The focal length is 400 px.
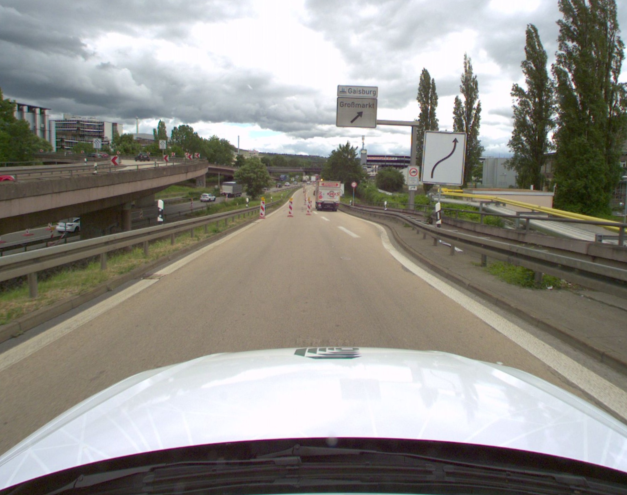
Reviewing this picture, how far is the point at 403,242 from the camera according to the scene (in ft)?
42.9

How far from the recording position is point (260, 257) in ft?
34.1

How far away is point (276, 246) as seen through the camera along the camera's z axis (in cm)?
1275

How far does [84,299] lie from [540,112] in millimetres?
74893

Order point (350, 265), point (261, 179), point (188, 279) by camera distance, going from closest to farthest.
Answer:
point (188, 279), point (350, 265), point (261, 179)

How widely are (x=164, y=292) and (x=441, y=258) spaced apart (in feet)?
20.4

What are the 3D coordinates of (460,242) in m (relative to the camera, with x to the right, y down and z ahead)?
(3.19, -0.12, 8.52)

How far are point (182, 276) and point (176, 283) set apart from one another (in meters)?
0.61

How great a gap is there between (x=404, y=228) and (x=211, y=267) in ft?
38.7

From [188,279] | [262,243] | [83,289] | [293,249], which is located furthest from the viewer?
[262,243]

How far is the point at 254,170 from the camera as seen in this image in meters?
68.6

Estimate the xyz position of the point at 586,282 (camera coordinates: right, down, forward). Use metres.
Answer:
(3.23, 0.40, 4.70)

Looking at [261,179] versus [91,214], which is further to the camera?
[261,179]

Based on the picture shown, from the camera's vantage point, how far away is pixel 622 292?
4.14 metres

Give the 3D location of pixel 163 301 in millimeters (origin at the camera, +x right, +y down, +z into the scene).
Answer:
(-2237, 780, 6129)

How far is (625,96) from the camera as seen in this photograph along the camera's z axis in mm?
53598

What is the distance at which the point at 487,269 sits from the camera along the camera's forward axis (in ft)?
25.3

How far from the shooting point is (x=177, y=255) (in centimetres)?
1040

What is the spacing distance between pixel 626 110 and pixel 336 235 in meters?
60.3

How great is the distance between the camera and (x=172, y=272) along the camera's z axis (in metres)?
8.34

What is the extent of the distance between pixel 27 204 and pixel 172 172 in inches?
545

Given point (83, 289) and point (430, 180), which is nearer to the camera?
point (83, 289)

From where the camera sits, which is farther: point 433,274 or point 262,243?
point 262,243
